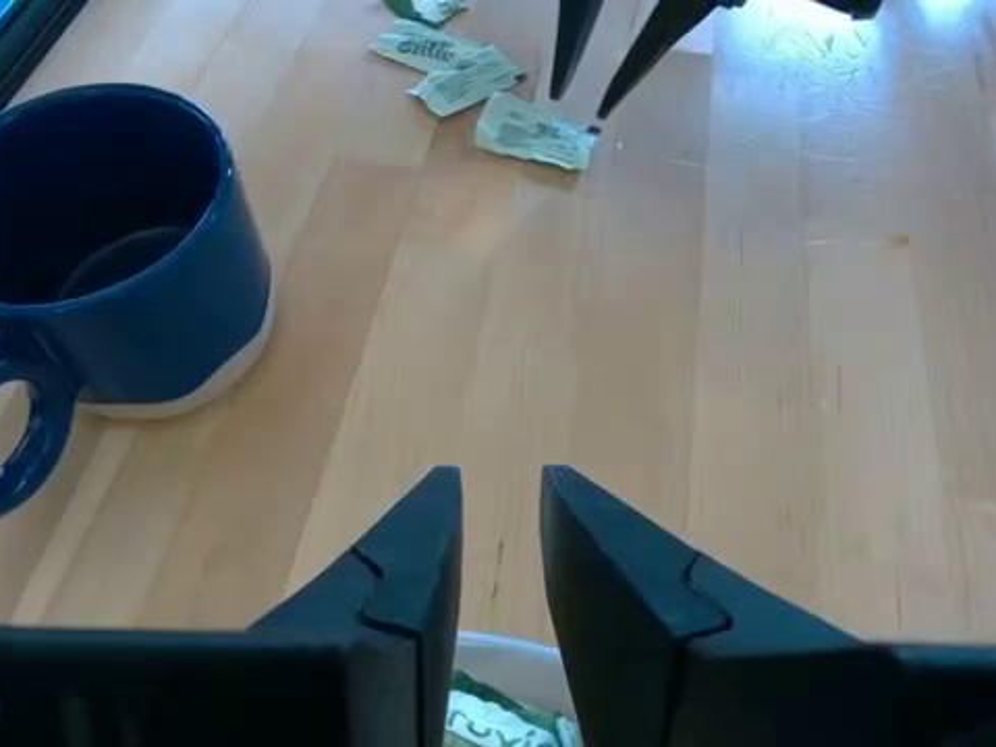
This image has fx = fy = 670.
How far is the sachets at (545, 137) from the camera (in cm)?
36.4
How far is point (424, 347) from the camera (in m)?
0.30
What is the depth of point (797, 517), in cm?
25.7
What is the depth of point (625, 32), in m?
0.40
